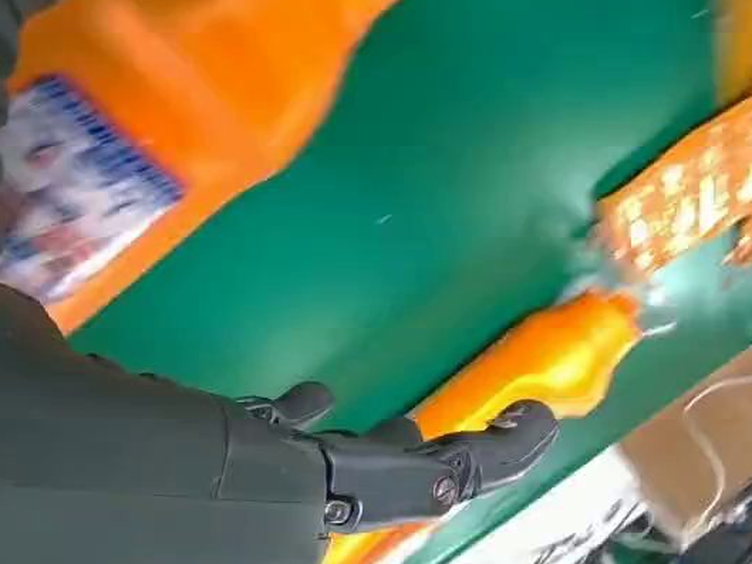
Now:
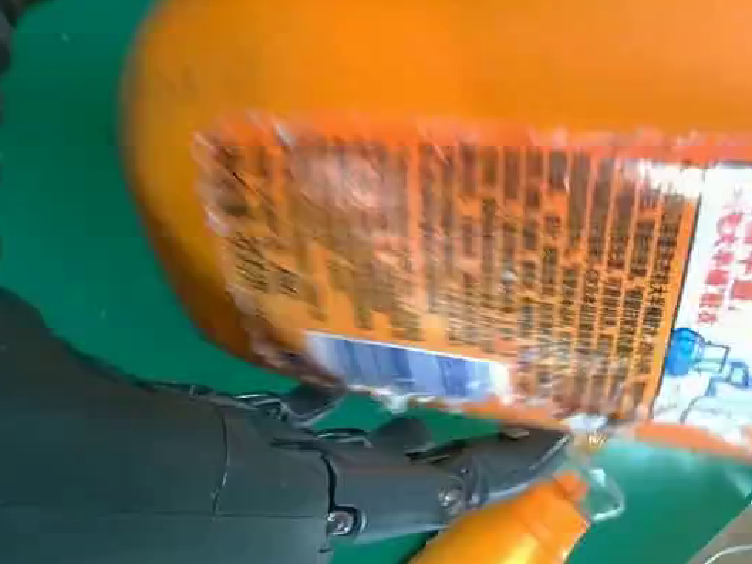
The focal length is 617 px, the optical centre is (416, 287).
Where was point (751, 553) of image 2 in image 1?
[745, 385]
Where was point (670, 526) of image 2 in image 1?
[682, 355]
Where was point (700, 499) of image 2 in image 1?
[714, 334]
